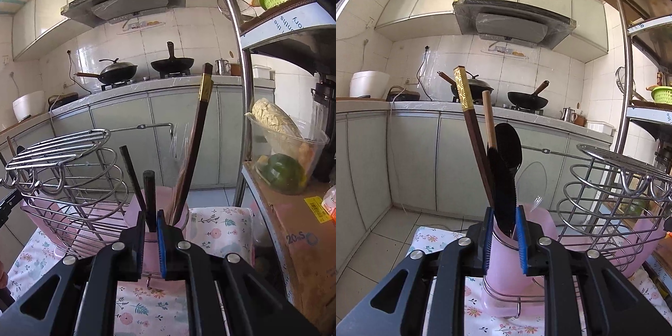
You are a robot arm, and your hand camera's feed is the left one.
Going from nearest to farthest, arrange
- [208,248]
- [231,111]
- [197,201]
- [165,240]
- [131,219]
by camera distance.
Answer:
[165,240] < [131,219] < [208,248] < [231,111] < [197,201]

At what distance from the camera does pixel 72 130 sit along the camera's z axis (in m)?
0.962

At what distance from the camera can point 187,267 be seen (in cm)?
6.4

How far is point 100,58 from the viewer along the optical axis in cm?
116.3

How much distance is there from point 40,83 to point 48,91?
169 millimetres

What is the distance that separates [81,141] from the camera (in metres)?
0.125

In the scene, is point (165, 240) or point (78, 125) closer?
point (165, 240)

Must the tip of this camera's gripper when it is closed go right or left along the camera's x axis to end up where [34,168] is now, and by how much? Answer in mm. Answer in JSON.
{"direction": "left", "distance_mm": 100}

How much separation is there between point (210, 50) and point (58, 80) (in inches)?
61.98

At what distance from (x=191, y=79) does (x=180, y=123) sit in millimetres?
268

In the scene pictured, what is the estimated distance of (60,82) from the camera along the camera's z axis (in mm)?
1260

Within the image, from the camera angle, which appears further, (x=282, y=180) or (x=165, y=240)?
(x=282, y=180)

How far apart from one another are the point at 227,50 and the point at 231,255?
156.8 centimetres

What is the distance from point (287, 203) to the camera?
0.941ft

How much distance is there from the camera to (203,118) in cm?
11.3

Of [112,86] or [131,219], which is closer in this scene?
[131,219]

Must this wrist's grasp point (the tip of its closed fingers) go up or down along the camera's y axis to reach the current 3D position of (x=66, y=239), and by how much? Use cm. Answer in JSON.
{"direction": "down", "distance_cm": 8.7}

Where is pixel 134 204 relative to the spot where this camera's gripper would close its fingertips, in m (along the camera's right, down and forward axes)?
(-0.020, -0.007, 0.023)

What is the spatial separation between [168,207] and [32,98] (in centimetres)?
139.5

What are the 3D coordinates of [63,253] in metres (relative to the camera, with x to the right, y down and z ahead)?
(-0.201, 0.167, 0.228)

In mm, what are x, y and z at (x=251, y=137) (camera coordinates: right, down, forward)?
(258, -95, 434)

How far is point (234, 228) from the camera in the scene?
27.6cm

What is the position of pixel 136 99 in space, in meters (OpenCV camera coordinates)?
(-0.172, -0.397, 0.853)

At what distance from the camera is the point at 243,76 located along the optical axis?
0.365m

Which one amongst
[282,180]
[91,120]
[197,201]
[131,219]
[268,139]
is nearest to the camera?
[131,219]

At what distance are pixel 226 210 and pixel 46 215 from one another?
0.349 meters

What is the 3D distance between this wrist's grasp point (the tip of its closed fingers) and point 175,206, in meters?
0.024
